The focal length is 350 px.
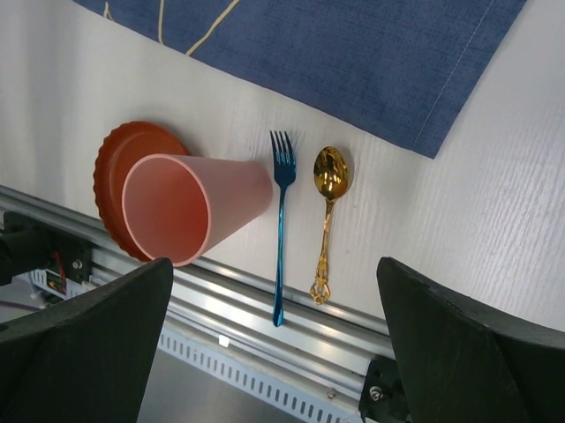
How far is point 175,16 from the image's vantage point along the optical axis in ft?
1.198

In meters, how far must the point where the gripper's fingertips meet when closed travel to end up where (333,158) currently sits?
0.176

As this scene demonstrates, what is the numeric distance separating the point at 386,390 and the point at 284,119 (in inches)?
11.40

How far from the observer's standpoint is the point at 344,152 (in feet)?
1.048

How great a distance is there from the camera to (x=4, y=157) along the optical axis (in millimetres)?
551

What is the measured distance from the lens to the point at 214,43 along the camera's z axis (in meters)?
0.351

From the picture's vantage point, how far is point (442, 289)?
105mm

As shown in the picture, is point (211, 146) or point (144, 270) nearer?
point (144, 270)

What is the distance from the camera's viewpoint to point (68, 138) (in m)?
0.476

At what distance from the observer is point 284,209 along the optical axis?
0.357 metres

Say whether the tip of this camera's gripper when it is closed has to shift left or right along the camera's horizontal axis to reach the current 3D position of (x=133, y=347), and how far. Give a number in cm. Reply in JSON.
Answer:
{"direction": "left", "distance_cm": 4.4}

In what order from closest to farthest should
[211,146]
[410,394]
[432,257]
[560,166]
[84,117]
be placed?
[410,394] → [560,166] → [432,257] → [211,146] → [84,117]

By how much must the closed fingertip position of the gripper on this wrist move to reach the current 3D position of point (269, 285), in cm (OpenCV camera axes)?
(-1.0, 5.8, 23.6)

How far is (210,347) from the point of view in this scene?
435 millimetres

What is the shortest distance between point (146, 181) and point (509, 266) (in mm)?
305

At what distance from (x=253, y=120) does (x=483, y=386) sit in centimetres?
31.7

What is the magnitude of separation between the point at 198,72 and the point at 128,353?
329 mm

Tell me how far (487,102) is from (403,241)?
0.131m

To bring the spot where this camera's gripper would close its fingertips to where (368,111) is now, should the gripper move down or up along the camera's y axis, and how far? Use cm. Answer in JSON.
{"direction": "up", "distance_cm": 11.0}

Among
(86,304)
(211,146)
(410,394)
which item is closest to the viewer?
(86,304)

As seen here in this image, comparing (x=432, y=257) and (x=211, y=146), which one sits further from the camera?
(x=211, y=146)

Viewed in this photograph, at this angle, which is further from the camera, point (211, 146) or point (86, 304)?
point (211, 146)

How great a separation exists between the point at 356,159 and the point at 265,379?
0.277 metres

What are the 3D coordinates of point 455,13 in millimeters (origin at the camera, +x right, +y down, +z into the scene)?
(132, -153, 260)

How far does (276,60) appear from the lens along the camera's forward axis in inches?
12.85

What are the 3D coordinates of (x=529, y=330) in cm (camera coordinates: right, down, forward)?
(5.3, 2.5, 7.4)

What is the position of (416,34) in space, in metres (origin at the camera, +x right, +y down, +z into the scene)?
(0.107, -0.144, 0.274)
